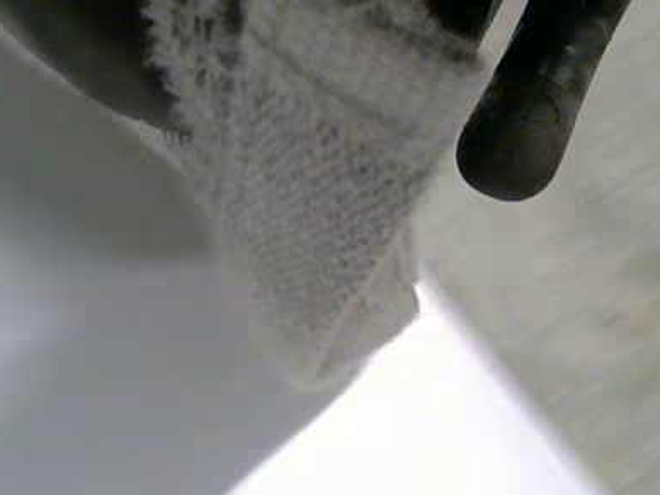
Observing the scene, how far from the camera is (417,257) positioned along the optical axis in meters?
0.635

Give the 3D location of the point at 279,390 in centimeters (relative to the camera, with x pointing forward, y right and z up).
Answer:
(38.2, -2.8, -8.0)

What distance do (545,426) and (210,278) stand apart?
1.173 ft

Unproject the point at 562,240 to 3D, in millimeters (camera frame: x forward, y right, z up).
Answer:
(582, 197, 7)

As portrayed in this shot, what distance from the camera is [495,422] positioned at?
53.8 cm

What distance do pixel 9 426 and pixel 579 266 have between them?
46.6 centimetres

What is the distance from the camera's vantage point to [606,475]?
0.602m

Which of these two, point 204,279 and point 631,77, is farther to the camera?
point 631,77

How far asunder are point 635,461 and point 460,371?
0.586ft

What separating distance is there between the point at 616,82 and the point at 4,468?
1.667 feet

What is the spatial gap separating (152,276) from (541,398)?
1.294 feet

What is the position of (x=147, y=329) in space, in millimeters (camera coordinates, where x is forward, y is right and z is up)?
(340, -93, -41)

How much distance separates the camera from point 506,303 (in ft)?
2.002

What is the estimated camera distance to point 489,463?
488mm

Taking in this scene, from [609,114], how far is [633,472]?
0.993 feet

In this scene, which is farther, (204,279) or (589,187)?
(589,187)

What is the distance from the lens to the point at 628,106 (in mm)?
544

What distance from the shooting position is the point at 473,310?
2.043 ft

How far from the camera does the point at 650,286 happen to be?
22.12 inches

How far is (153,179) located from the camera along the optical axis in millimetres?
410
